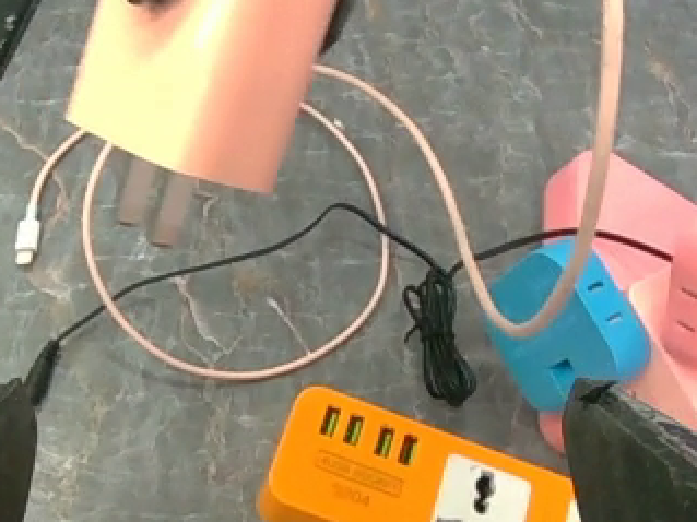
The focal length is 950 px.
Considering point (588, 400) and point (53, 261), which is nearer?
point (588, 400)

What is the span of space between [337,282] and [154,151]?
0.269 metres

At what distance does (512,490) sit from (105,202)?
0.701 feet

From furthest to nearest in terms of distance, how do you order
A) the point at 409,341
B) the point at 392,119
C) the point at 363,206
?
the point at 392,119 > the point at 363,206 > the point at 409,341

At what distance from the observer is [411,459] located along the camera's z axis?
13.89 inches

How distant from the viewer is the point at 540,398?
37.1cm

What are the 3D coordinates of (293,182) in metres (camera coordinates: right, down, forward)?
(-0.026, -0.037, 0.447)

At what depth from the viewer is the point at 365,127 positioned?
1.562 ft

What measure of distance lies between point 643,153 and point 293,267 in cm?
20.9

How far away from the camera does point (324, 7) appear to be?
16.0 centimetres

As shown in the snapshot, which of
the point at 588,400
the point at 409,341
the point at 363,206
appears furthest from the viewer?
the point at 363,206

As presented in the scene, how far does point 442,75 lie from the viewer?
50.7 cm

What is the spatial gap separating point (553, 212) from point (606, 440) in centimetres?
31.1

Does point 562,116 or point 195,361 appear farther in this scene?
point 562,116

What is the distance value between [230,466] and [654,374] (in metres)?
0.162

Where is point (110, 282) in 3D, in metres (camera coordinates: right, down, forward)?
(-0.101, 0.009, 0.397)

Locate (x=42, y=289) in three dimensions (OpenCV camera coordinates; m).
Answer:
(-0.128, 0.012, 0.388)

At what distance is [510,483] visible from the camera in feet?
1.164

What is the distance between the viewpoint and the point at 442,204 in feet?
1.513

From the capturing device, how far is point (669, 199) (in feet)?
1.415

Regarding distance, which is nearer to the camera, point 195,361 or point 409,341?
point 195,361

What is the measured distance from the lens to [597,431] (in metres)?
0.135
